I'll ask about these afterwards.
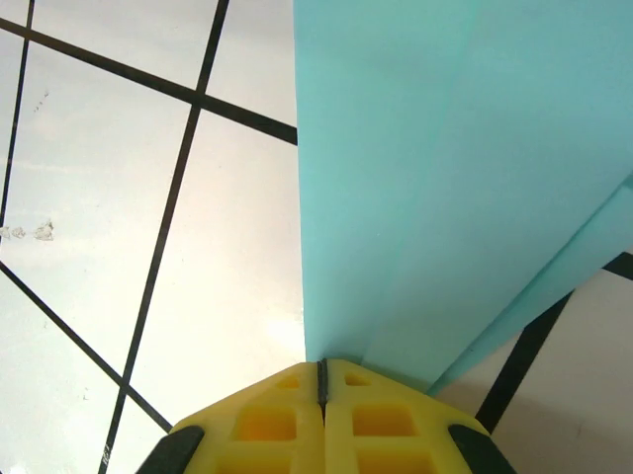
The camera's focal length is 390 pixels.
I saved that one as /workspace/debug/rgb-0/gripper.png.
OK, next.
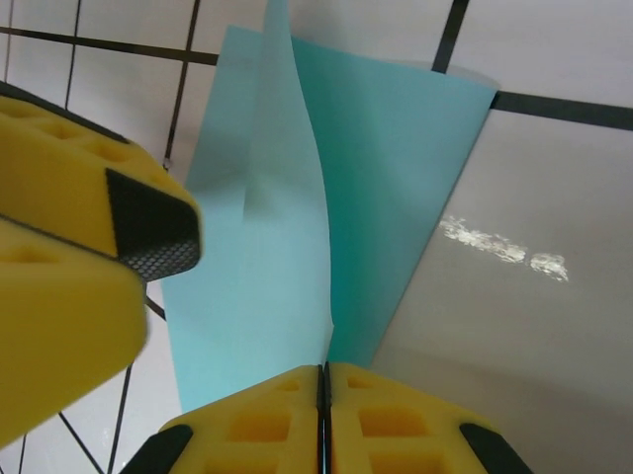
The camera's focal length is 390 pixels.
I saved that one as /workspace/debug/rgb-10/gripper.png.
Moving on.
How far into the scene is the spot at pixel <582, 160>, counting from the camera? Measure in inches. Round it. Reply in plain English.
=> The distance between the lens and the spot at pixel <582, 160> is 3 inches.
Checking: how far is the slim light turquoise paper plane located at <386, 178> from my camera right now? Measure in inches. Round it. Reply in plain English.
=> In camera coordinates, the slim light turquoise paper plane located at <386, 178> has a depth of 4 inches.
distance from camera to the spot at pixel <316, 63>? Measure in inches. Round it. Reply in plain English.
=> The spot at pixel <316, 63> lies at roughly 4 inches from the camera.
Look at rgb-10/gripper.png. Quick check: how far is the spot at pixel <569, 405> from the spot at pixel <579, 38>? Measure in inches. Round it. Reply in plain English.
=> The straight-line distance between the spot at pixel <569, 405> and the spot at pixel <579, 38> is 3 inches.
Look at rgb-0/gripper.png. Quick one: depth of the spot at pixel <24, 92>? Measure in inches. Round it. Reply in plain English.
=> The distance between the lens and the spot at pixel <24, 92> is 6 inches.
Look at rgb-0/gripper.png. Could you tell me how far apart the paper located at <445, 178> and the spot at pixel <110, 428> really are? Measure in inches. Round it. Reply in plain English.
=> Going straight from the paper located at <445, 178> to the spot at pixel <110, 428> covers 6 inches.
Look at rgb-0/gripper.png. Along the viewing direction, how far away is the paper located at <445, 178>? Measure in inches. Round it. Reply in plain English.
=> Seen from the camera, the paper located at <445, 178> lies at a depth of 3 inches.
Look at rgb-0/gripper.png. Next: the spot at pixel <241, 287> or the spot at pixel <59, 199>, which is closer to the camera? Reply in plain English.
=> Between the spot at pixel <241, 287> and the spot at pixel <59, 199>, the one closer to the camera is the spot at pixel <241, 287>.
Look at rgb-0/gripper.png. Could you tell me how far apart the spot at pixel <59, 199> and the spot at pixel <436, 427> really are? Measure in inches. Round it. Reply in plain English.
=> The 3D distance between the spot at pixel <59, 199> and the spot at pixel <436, 427> comes to 6 inches.
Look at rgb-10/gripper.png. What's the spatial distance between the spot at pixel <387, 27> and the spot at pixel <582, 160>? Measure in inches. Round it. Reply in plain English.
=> The straight-line distance between the spot at pixel <387, 27> and the spot at pixel <582, 160> is 2 inches.
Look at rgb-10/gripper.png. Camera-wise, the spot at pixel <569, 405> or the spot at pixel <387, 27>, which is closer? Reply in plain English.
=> Measured from the camera, the closer of the spot at pixel <569, 405> and the spot at pixel <387, 27> is the spot at pixel <569, 405>.
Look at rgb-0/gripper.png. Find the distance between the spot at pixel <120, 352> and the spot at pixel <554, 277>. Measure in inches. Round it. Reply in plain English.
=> The straight-line distance between the spot at pixel <120, 352> and the spot at pixel <554, 277> is 5 inches.
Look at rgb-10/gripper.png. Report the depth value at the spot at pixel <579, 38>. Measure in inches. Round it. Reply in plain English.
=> The spot at pixel <579, 38> appears at a camera distance of 3 inches.
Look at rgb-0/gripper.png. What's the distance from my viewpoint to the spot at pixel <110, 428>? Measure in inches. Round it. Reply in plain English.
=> In camera coordinates, the spot at pixel <110, 428> has a depth of 6 inches.
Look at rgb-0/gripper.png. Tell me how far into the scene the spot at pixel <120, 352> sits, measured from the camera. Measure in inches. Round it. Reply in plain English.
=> Seen from the camera, the spot at pixel <120, 352> lies at a depth of 5 inches.
